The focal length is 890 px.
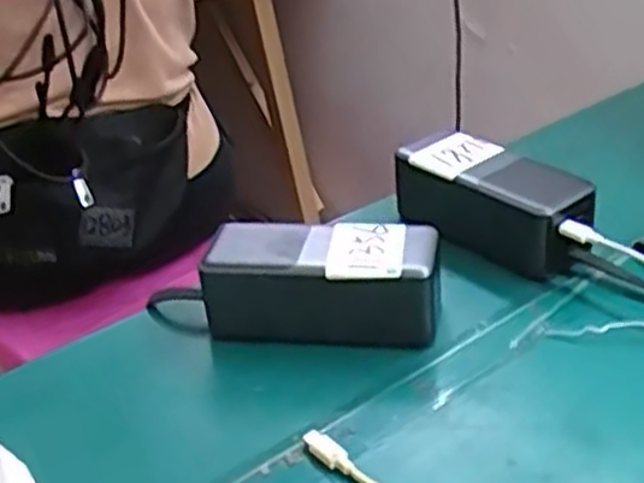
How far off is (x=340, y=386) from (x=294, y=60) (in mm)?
1128

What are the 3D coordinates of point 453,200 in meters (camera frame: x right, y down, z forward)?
(0.082, -0.026, 0.556)

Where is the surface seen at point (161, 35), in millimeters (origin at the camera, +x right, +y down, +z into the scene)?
(-148, -191, 824)

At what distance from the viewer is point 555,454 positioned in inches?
16.18

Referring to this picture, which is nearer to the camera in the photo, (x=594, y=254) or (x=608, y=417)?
(x=608, y=417)

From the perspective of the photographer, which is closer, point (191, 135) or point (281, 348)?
point (281, 348)

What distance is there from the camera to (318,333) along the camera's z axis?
0.496 m

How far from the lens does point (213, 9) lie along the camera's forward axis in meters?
1.290

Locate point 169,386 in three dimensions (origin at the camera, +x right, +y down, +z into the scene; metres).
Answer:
(-0.081, 0.077, 0.478)

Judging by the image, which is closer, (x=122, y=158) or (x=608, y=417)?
(x=608, y=417)

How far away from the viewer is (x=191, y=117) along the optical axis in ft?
3.064

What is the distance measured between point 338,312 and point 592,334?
0.450 ft

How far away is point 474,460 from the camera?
413 millimetres

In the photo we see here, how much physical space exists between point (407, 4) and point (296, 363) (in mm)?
1182

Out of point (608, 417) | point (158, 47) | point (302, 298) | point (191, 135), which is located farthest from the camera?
point (191, 135)

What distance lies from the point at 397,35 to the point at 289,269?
1.168m

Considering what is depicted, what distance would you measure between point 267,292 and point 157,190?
43.0cm

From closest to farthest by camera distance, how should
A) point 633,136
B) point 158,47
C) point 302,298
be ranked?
point 302,298 < point 633,136 < point 158,47

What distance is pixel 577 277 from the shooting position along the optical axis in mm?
531

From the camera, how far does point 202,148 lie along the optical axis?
96.1 cm

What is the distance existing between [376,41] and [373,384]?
3.857 feet

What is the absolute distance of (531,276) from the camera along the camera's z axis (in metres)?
0.534

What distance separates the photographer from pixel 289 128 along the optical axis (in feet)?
5.216
